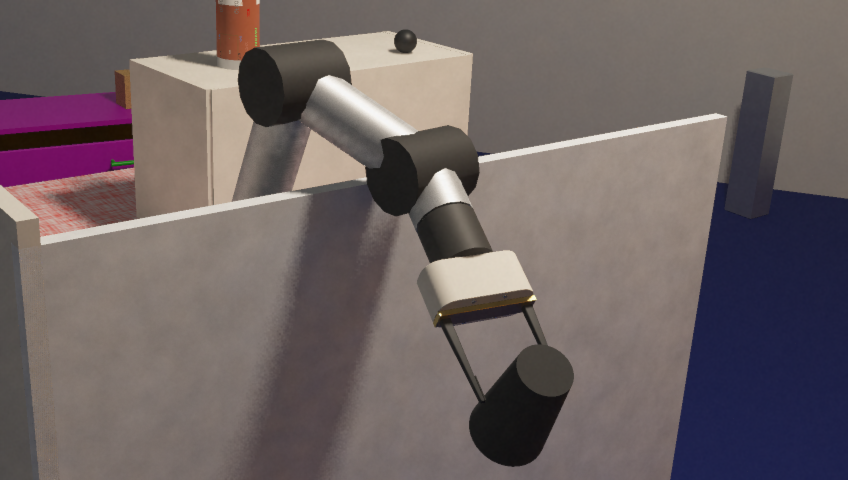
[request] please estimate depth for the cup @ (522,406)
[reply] 0.96 m, roughly.
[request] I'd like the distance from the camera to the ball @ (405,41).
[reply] It's 1.82 m away.
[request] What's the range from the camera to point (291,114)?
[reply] Looks like 1.13 m.
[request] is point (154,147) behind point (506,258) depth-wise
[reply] Yes
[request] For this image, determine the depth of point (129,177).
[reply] Around 1.97 m.
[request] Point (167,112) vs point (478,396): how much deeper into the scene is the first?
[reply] 0.64 m.
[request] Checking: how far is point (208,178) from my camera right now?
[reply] I'd say 1.59 m.
